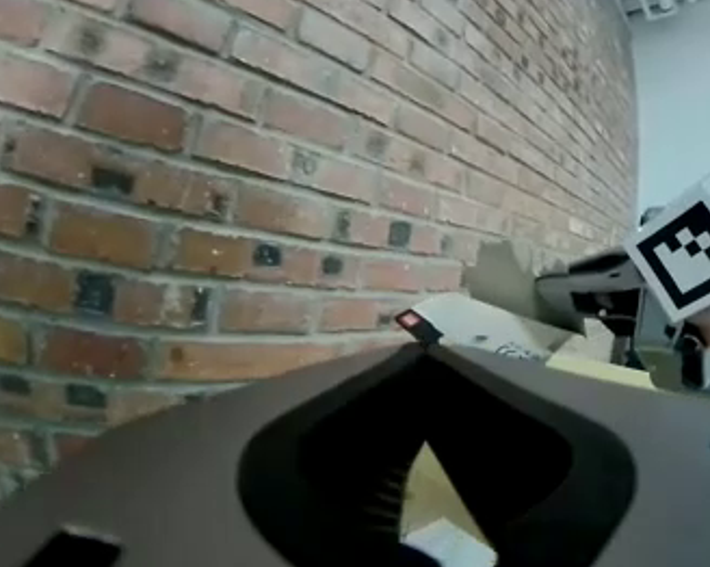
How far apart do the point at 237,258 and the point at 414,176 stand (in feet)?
0.922

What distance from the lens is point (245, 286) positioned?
379 mm

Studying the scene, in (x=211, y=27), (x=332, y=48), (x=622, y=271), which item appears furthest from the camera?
(x=332, y=48)

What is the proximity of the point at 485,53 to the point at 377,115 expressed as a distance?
1.095ft

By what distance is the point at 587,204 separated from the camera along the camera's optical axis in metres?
0.889

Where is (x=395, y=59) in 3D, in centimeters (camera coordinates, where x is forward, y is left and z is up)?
(40.7, -5.0, 33.1)

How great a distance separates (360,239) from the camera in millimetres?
447

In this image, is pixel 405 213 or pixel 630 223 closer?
pixel 405 213

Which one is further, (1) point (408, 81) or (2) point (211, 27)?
(1) point (408, 81)

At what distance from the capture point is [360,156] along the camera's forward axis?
418 mm

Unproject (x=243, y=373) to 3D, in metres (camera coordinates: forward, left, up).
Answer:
(0.399, 0.131, -0.108)

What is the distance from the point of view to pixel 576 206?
0.838 metres

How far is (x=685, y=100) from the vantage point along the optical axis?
107.0cm

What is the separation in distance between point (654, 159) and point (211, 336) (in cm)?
216.2

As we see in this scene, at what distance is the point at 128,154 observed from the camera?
284mm

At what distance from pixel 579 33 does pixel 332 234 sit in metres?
1.182

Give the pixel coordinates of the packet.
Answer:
[468, 321]

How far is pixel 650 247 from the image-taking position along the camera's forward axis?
0.499 feet
